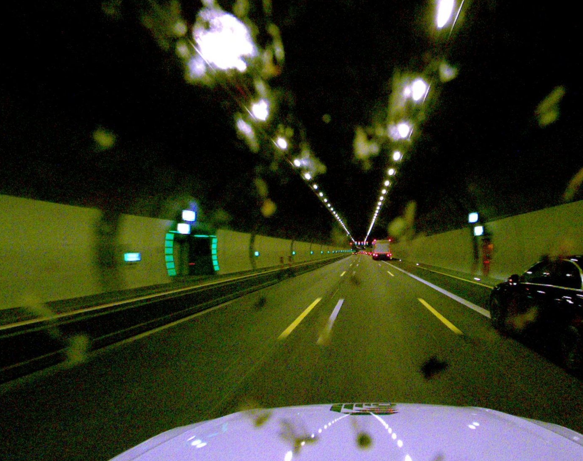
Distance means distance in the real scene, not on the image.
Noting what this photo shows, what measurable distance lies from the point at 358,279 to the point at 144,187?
11294mm

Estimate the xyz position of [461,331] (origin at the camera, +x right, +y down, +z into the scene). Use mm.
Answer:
(3212, 1868, 7165)

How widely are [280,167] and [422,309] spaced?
63.3 feet

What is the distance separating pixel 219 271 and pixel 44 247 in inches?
574

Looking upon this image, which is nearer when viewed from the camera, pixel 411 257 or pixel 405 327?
pixel 405 327

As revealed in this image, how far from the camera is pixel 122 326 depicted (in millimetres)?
7974

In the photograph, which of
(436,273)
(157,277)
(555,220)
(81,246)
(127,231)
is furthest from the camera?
(436,273)

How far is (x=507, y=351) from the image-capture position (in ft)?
18.5

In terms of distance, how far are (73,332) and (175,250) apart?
60.5 ft

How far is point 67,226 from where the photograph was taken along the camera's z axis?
14.9 m

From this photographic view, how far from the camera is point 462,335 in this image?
6.88 metres

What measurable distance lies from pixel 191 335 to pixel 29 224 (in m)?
8.08

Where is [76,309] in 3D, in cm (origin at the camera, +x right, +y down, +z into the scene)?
(-595, 223, 1269)

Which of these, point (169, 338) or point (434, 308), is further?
point (434, 308)

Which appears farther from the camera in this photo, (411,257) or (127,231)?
(411,257)

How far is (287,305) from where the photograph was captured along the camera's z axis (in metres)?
11.9

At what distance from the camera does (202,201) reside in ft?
78.0

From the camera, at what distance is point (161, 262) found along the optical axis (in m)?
21.0

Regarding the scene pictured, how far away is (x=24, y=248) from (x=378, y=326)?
10.7m

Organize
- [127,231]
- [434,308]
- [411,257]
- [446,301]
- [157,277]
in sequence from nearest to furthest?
[434,308], [446,301], [127,231], [157,277], [411,257]

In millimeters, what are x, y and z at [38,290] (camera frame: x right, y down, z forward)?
(-7294, 1788, 13407)

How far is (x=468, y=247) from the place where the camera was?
2575cm

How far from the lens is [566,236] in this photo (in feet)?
41.6
